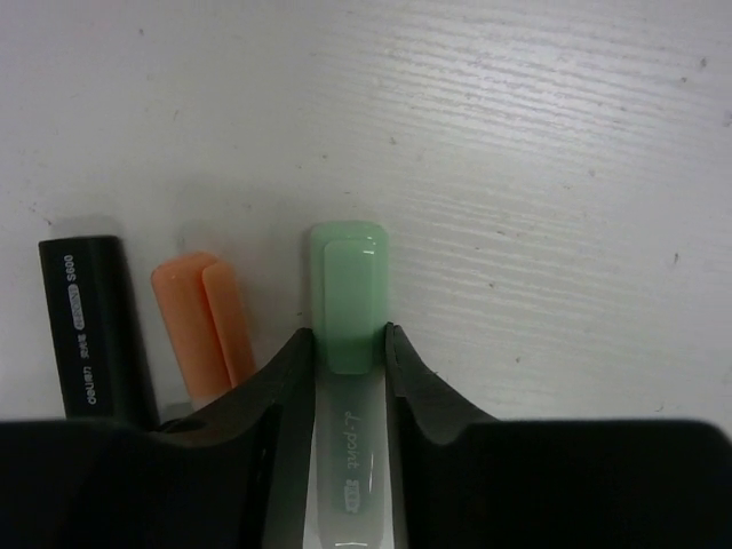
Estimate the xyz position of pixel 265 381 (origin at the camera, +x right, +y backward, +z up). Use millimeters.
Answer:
(-22, -97, -22)

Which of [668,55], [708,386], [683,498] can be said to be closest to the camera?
[683,498]

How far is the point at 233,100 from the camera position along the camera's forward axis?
5.35 inches

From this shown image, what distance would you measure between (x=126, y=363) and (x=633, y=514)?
149 mm

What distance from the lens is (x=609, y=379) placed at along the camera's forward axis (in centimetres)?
15.5

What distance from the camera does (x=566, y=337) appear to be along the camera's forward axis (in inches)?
5.99

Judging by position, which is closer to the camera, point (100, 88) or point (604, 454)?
point (604, 454)

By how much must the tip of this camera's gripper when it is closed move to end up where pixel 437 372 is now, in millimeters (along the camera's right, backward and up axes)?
(29, -6, -13)

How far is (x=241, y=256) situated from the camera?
14.7 centimetres

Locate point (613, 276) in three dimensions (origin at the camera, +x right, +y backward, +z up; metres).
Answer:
(0.080, -0.147, 0.001)

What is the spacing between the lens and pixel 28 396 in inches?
6.23

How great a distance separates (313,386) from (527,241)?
8.1cm

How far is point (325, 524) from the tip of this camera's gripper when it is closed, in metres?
0.07

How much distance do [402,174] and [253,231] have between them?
0.166 feet

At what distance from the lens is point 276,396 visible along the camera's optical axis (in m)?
0.09

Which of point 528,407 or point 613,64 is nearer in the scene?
point 613,64

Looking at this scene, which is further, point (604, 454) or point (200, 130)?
point (200, 130)

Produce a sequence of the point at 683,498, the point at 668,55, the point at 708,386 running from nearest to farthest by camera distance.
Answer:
the point at 683,498 < the point at 668,55 < the point at 708,386

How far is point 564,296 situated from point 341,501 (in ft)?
0.33

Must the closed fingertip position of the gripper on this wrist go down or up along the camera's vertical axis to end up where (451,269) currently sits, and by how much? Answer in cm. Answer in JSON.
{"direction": "up", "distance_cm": 2.2}

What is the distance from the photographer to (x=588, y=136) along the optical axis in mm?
138

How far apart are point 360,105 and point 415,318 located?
0.07 m

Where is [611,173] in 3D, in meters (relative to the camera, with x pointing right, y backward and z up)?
(0.076, -0.140, 0.033)

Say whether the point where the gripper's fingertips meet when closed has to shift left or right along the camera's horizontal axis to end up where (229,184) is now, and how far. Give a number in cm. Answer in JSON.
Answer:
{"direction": "left", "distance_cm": 3.8}

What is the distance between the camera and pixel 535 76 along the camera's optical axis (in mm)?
134

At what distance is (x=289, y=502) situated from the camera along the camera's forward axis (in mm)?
91

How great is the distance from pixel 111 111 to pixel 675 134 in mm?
173
